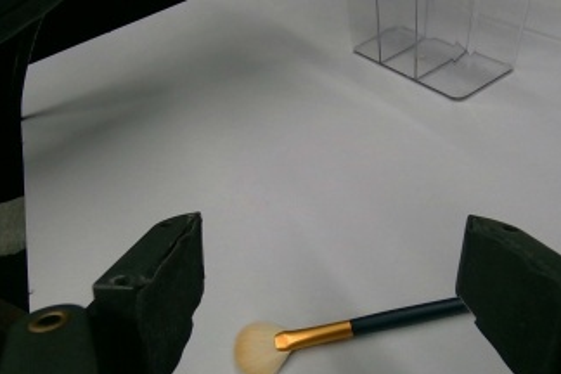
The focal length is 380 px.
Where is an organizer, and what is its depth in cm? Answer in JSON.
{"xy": [444, 40], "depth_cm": 24.3}
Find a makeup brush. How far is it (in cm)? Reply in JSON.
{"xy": [267, 341], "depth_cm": 17.4}
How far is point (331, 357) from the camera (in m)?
0.166
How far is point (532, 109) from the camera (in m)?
0.242
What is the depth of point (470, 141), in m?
0.236
